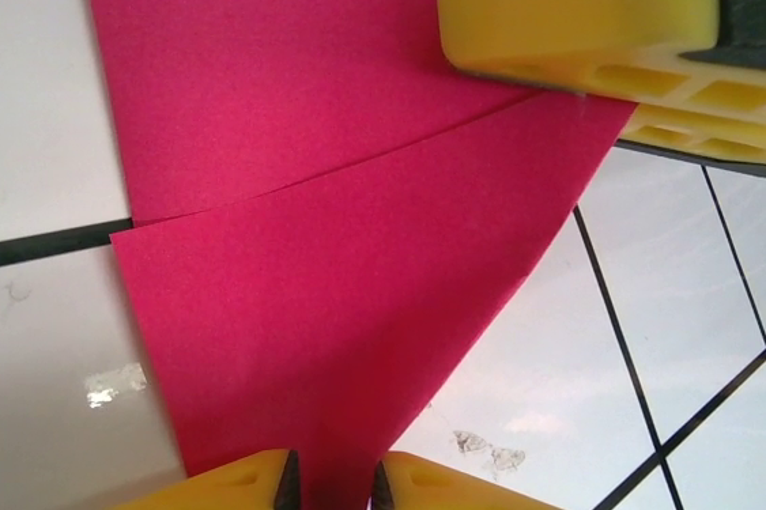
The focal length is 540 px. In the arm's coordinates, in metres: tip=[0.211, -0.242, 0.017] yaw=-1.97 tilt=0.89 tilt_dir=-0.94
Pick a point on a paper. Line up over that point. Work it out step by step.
Paper: pixel (344, 290)
Where the gripper would land: (322, 473)
Gap right in the image ≈ 0.004 m
Gap up in the image ≈ 0.034 m
Image right, in the arm's axes = (cos(yaw), sin(yaw)) = (cos(-1.97), sin(-1.97)) = (-0.389, -0.921)
Image up, in the arm's axes = (-sin(yaw), cos(yaw)) = (0.921, -0.389)
Move = gap right × image right + gap up × image up = 0.004 × (-0.389, -0.921) + 0.034 × (0.921, -0.389) = (0.030, -0.017) m
Goal = tip + move = (0.211, -0.242) + (0.030, -0.017) = (0.241, -0.259) m
Length of the move = √(0.030² + (-0.017)²) = 0.034 m
Lined up to begin with (within 0.02 m)? 0.034 ≥ 0.02, so no
